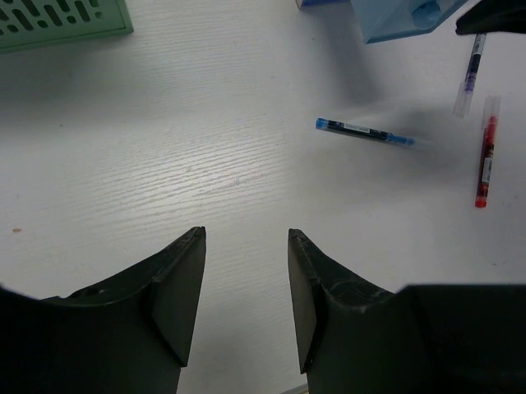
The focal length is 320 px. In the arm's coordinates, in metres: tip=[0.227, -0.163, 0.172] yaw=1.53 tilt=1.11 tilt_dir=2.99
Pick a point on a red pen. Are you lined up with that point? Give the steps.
Red pen: pixel (491, 106)
Going straight down, the gripper lands at: (215, 252)
Error right in the picture ≈ 0.330 m
Error up in the picture ≈ 0.181 m
Picture right, in the arm's axes = (cos(yaw), sin(yaw)) = (cos(1.53), sin(1.53)) = (0.041, 0.999)
Picture up, in the arm's axes = (-sin(yaw), cos(yaw)) = (-0.999, 0.041)
Move = error right × picture right + error up × picture up = 0.330 × (0.041, 0.999) + 0.181 × (-0.999, 0.041) = (-0.167, 0.337) m
Target = tip + move = (0.227, -0.163) + (-0.167, 0.337) = (0.060, 0.174) m
Distance to move = √((-0.167)² + 0.337²) = 0.376 m
Lined up (within 0.02 m)? 0.376 ≥ 0.02, so no
